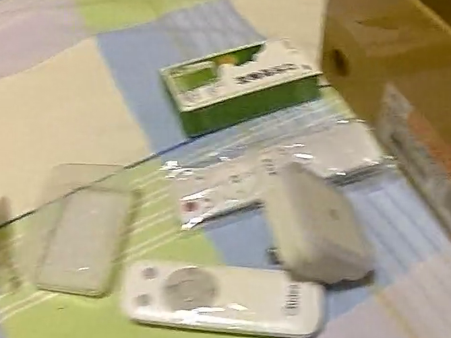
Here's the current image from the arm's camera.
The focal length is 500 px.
1. With col = int(2 * x / width), which index would the cardboard box located at (442, 134) get, column 1 or column 0? Answer in JSON.
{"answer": "column 1"}
2. To move the cardboard box located at (442, 134) off the picture by the shortest route, should it be slid left or right? Answer in JSON.
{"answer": "right"}
